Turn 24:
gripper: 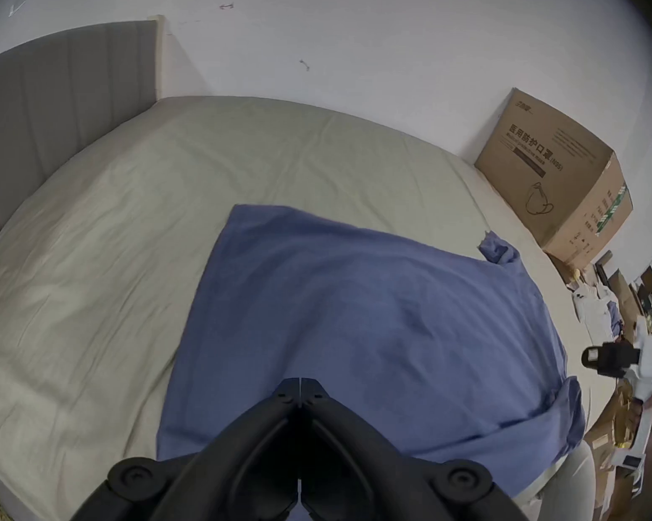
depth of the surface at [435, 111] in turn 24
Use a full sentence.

In camera coordinates, the surface at [435, 111] in turn 24 has a depth of 86.2 cm.

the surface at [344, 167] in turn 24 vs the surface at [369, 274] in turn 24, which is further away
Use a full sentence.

Looking at the surface at [344, 167] in turn 24 and the surface at [369, 274] in turn 24, the one further back is the surface at [344, 167] in turn 24.

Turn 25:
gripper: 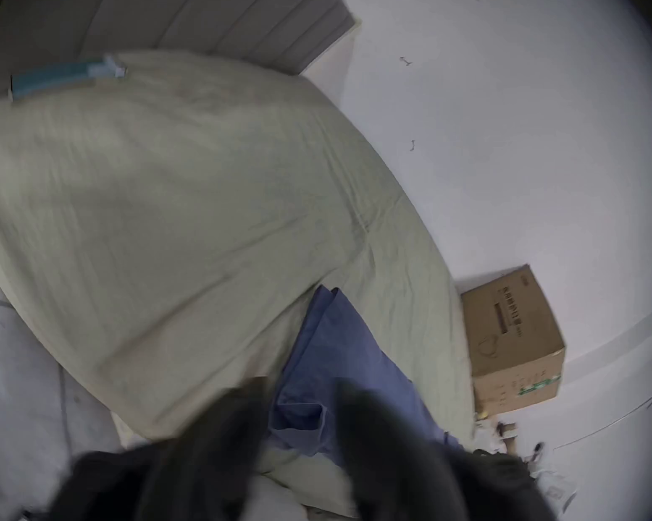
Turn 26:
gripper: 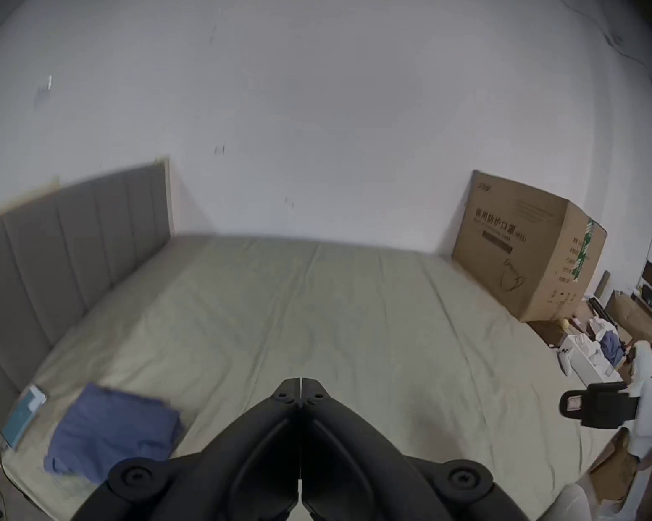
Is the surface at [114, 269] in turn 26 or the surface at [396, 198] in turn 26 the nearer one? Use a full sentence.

The surface at [114, 269] in turn 26 and the surface at [396, 198] in turn 26 differ in depth, and the closer of them is the surface at [114, 269] in turn 26.

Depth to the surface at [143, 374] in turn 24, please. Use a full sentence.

The camera is separated from the surface at [143, 374] in turn 24 by 14.3 cm.

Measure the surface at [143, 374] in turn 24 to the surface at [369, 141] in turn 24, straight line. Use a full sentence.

The real-world distance between the surface at [143, 374] in turn 24 and the surface at [369, 141] in turn 24 is approximately 74.2 cm.

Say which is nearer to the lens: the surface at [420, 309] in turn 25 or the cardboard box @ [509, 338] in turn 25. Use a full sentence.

Between the surface at [420, 309] in turn 25 and the cardboard box @ [509, 338] in turn 25, the one closer to the camera is the surface at [420, 309] in turn 25.

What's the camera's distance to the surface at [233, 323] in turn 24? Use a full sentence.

In camera coordinates, the surface at [233, 323] in turn 24 has a depth of 20.0 cm.

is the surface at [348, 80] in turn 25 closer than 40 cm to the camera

No

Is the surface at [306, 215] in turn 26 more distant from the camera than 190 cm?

No

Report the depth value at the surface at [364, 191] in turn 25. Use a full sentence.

Seen from the camera, the surface at [364, 191] in turn 25 lies at a depth of 58.3 cm.

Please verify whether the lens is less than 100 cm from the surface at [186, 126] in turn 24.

Yes

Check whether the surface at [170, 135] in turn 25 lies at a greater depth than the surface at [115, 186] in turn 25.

Yes

